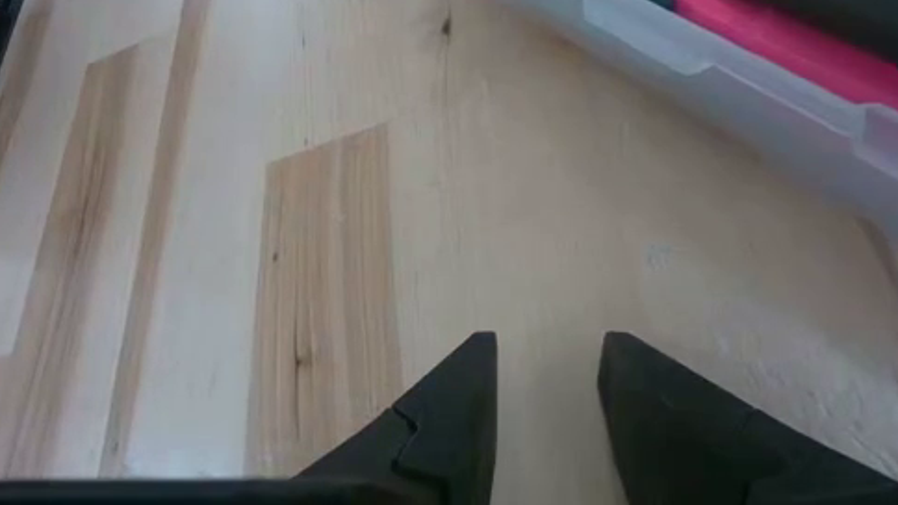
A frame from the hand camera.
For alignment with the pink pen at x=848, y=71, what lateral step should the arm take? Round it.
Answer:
right 4 cm
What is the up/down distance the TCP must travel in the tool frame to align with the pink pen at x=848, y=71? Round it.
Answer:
up 5 cm
